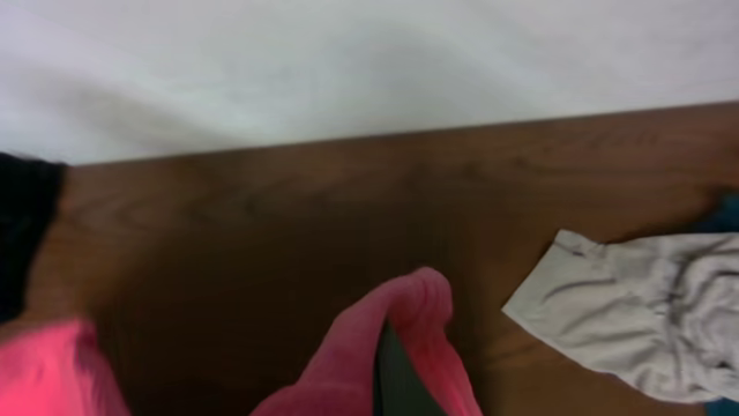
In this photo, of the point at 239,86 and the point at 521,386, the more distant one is the point at 239,86.
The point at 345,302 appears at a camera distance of 49 cm.
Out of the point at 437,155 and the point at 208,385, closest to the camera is the point at 208,385.
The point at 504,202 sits 53 cm from the camera.
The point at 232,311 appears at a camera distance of 50 cm.
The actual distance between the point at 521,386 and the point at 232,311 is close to 37 cm.
